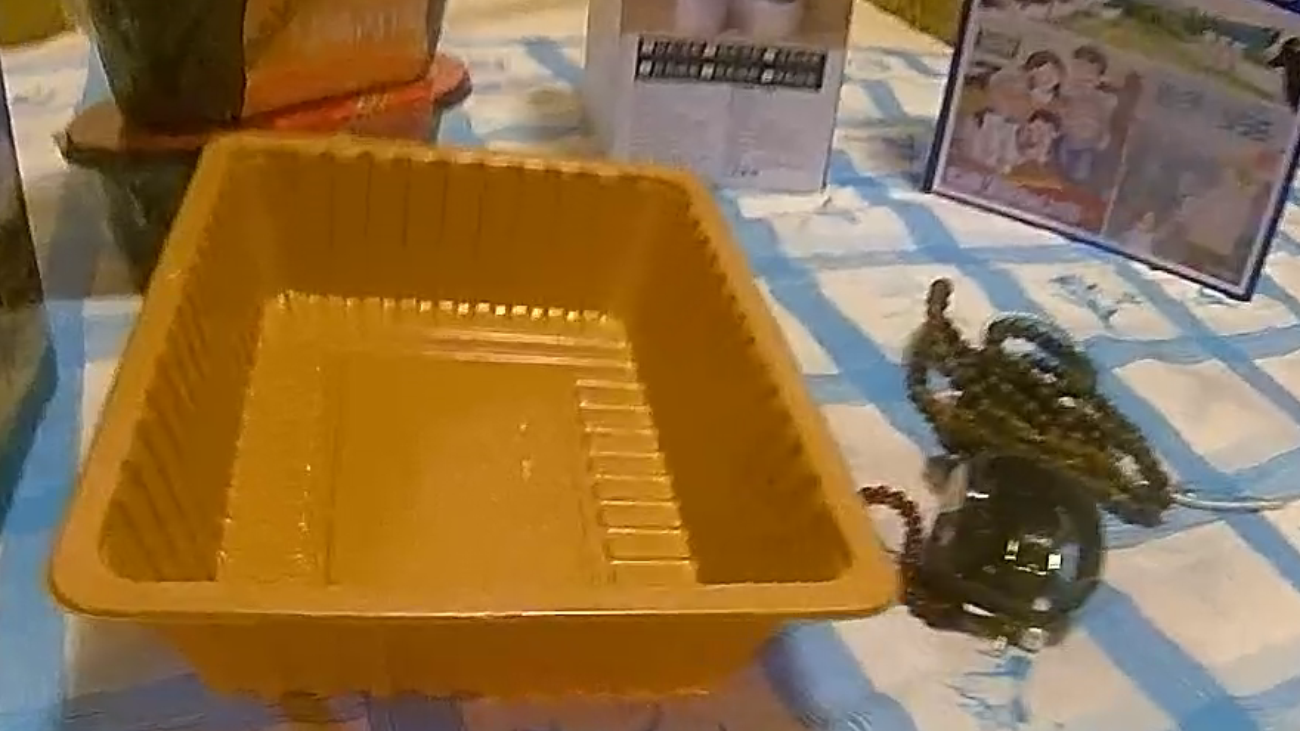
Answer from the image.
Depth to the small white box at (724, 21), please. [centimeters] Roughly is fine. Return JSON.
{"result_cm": 56}
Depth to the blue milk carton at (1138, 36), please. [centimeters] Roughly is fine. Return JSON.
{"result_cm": 54}
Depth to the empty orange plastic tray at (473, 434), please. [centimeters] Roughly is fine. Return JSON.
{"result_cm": 40}
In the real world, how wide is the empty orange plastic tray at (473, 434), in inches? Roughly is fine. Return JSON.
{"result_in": 8}
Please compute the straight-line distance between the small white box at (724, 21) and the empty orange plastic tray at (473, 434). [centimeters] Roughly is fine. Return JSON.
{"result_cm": 31}
